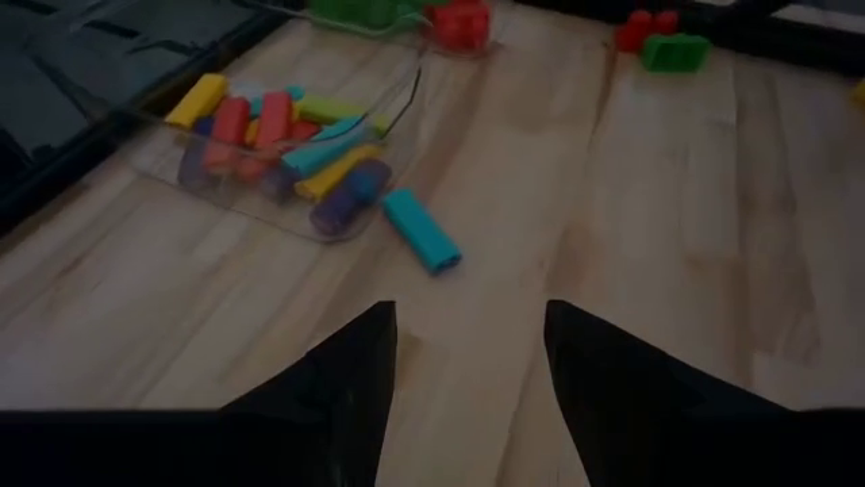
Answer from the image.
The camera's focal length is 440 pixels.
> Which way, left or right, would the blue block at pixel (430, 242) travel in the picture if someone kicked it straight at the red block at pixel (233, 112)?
left
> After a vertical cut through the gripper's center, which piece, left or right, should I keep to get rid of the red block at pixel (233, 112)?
right
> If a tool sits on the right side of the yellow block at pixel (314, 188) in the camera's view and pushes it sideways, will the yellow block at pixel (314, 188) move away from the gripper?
yes
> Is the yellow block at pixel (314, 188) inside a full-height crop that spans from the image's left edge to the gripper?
yes
